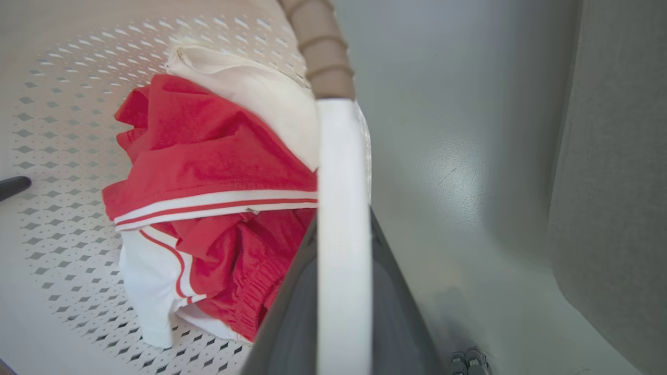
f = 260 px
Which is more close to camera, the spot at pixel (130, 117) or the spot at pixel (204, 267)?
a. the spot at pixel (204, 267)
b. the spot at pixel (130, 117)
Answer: a
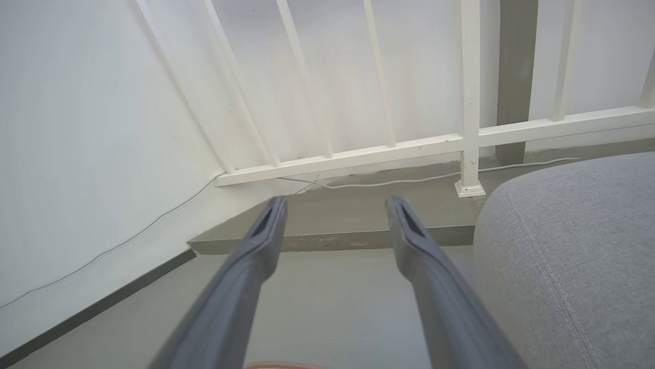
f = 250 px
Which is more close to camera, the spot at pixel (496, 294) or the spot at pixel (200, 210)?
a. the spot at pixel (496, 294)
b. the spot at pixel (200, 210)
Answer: a
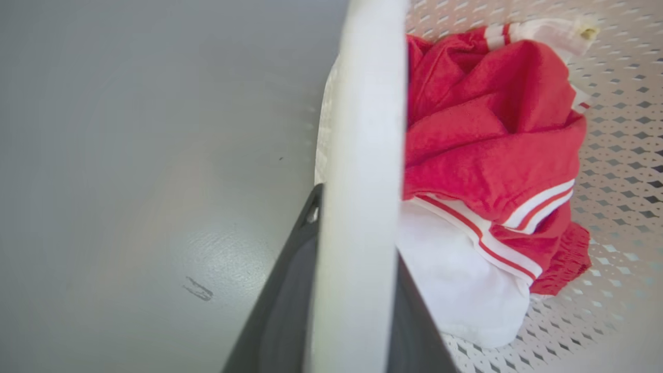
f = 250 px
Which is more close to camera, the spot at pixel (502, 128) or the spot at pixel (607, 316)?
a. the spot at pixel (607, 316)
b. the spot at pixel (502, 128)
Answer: b
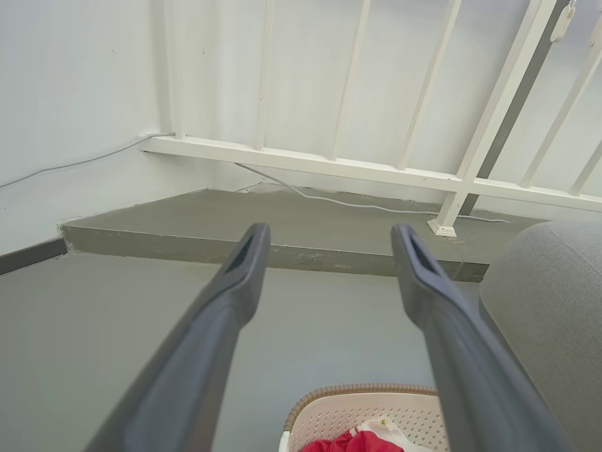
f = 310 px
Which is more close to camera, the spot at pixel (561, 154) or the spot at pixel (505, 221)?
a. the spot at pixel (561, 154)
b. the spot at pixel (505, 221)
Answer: a
